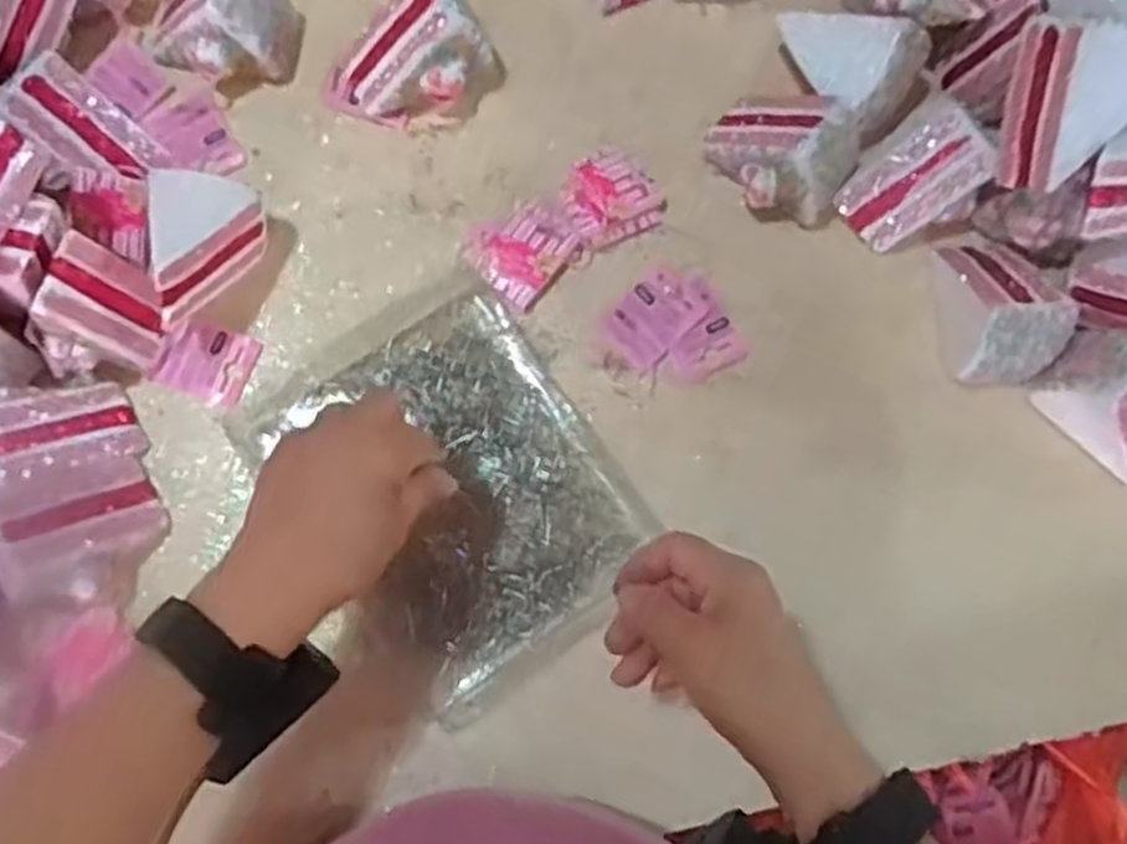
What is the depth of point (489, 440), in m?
0.562
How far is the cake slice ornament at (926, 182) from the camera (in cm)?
58.5
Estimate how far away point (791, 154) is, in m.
0.557
